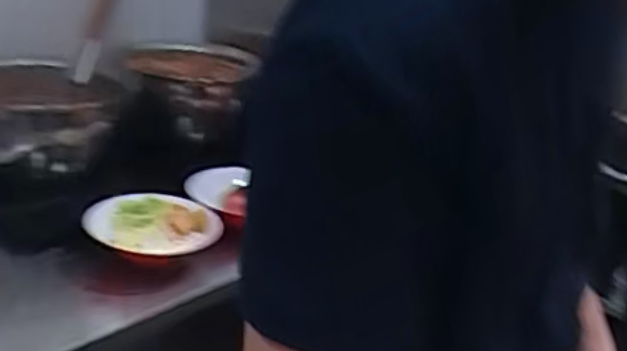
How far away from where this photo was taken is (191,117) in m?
1.519

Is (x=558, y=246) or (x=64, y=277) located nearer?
(x=558, y=246)

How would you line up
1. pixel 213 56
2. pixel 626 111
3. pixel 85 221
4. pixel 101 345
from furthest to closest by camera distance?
pixel 626 111 > pixel 213 56 > pixel 85 221 > pixel 101 345

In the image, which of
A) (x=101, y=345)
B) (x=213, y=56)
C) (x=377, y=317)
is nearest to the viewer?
(x=377, y=317)

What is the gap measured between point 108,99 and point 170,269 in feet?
1.416

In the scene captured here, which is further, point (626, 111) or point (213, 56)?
point (626, 111)

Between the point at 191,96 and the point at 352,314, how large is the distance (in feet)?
3.131

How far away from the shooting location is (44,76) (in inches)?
53.50

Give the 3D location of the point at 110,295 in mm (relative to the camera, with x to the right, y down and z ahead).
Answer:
(-292, 173, 1088)

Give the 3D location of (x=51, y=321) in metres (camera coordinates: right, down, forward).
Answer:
(-0.392, 0.217, 1.131)

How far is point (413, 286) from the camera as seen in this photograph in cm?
58.8

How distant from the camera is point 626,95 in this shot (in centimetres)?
243.2

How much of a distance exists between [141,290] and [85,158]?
1.137 feet

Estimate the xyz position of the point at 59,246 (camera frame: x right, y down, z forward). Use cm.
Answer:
(-39.0, 10.9, 115.9)

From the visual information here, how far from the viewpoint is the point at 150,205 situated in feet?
3.926

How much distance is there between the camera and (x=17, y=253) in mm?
1183

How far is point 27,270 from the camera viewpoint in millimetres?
1169

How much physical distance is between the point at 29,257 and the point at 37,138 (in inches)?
7.71

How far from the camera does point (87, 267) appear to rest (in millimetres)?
1108

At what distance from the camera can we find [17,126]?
47.13 inches

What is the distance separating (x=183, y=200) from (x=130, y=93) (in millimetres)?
265

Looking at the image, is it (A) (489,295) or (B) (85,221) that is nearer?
(A) (489,295)

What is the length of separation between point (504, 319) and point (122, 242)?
721mm
